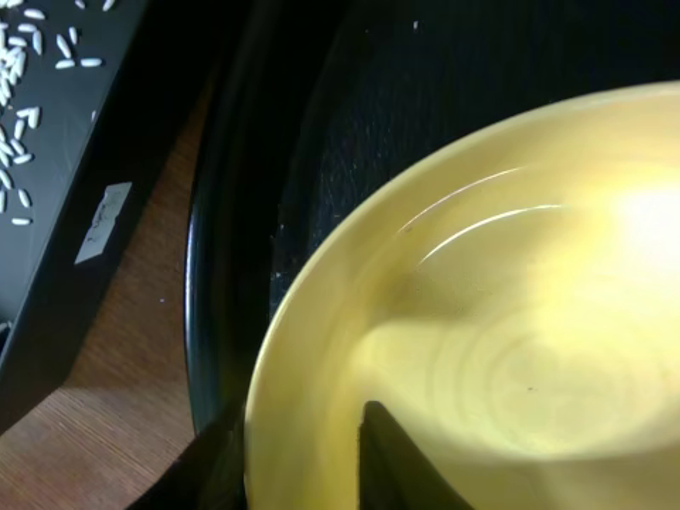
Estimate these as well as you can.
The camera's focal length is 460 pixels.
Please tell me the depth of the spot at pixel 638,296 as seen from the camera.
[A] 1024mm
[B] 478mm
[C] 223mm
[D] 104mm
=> [D] 104mm
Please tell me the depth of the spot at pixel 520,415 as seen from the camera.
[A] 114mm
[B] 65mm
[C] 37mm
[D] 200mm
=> [A] 114mm
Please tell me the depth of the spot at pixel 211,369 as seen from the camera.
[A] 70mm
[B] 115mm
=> [B] 115mm
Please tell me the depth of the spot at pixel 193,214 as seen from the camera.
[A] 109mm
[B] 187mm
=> [A] 109mm
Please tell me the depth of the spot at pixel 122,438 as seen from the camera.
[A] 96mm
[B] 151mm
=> [B] 151mm
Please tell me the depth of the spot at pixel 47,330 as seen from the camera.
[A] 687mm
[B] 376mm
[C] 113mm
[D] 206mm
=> [C] 113mm
